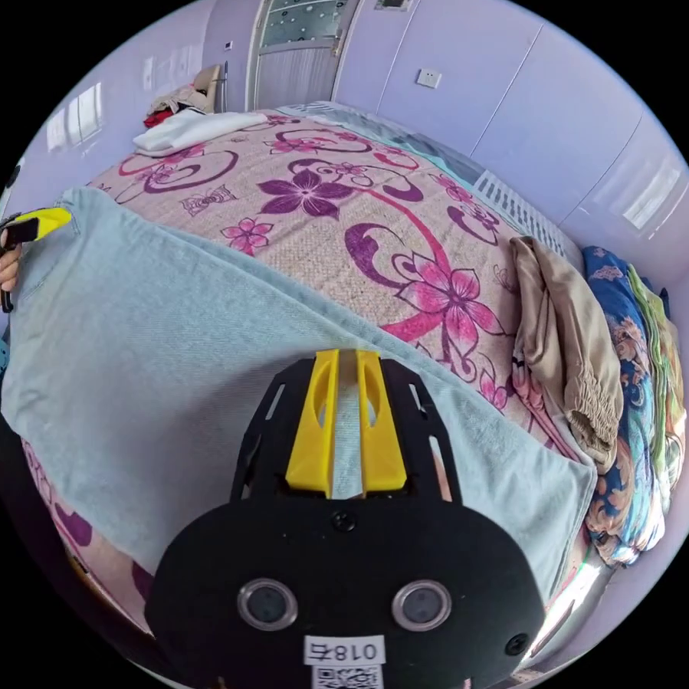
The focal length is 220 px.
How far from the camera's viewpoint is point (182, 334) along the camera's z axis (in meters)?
0.159

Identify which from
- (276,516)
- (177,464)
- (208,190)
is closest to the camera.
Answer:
(276,516)

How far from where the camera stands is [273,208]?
265 millimetres

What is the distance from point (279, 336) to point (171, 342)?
0.327 ft

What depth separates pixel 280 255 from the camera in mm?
225

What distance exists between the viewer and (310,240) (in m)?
0.243

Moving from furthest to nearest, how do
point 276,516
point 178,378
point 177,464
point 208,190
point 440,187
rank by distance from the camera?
1. point 440,187
2. point 208,190
3. point 178,378
4. point 177,464
5. point 276,516

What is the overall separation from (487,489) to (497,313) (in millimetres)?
226

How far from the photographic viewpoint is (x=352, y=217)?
11.00 inches

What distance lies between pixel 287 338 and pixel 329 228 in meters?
0.170

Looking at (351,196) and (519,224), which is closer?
(351,196)

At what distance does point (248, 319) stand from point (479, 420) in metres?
0.230

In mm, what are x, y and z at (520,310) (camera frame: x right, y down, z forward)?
(281, -58, 276)

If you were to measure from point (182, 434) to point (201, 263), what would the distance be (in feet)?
0.534

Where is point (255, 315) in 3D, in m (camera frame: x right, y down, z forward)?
(-0.076, -0.025, 0.175)

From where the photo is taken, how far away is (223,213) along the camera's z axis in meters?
0.248

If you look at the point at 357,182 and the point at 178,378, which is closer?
the point at 178,378

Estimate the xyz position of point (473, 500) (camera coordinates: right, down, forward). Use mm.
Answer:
(127, 153, 156)

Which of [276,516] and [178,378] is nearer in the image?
[276,516]

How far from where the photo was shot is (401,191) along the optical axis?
1.127 feet

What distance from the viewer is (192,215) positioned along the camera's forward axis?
24.1 cm

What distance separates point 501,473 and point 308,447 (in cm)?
23.2

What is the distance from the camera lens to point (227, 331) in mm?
167
